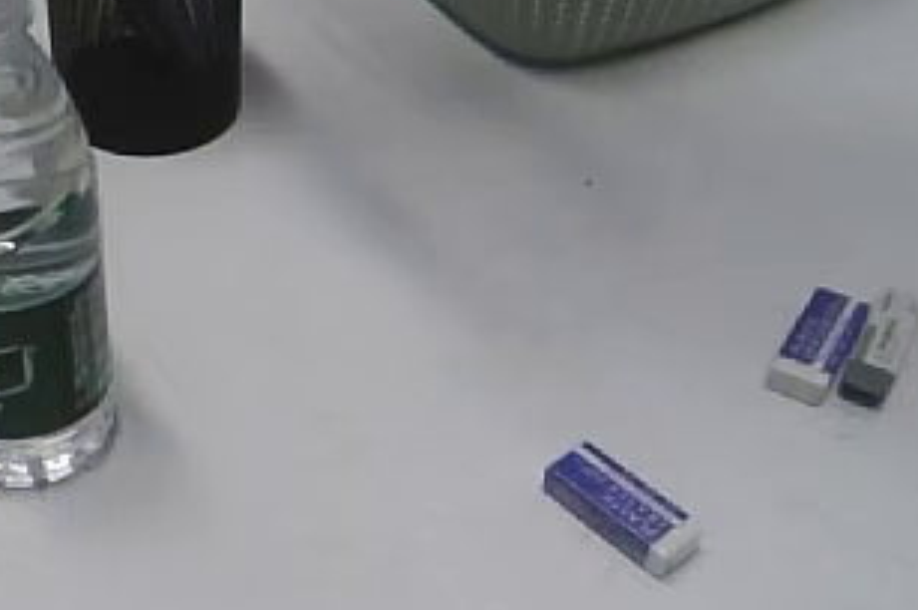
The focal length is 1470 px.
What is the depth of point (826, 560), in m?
0.462
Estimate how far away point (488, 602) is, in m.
0.449
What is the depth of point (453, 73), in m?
0.641
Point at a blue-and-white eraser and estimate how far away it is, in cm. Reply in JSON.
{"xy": [587, 482], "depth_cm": 46.7}
